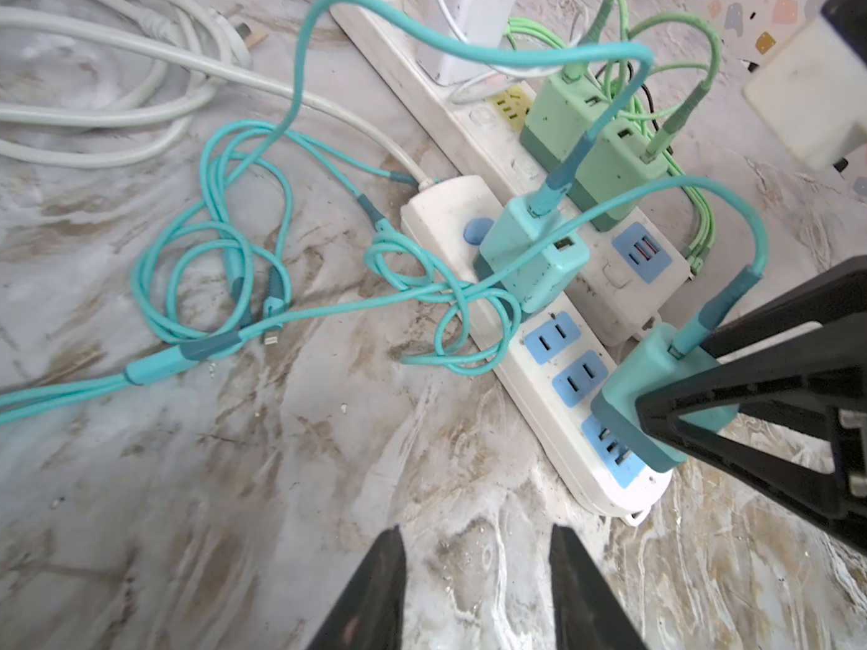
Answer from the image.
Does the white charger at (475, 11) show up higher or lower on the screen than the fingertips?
Higher
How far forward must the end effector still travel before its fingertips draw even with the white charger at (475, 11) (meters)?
Around 0.217 m
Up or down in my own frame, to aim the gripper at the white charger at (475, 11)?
Up
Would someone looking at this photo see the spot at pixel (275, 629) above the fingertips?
Nope
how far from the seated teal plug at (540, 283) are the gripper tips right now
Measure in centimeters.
Around 11.3 cm
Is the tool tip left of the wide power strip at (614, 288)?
Yep
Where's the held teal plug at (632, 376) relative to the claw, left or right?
Right
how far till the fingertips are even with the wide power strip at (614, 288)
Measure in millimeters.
Around 161 mm
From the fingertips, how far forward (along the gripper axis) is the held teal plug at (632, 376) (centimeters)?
Around 7.5 cm
